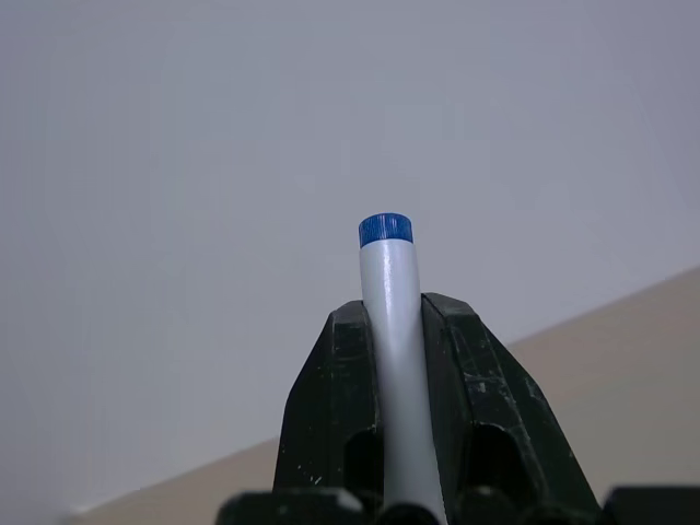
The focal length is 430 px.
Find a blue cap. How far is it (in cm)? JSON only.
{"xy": [380, 226], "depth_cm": 10.4}
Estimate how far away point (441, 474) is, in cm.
7.4
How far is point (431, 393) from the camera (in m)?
0.081
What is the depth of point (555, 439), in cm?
6.0
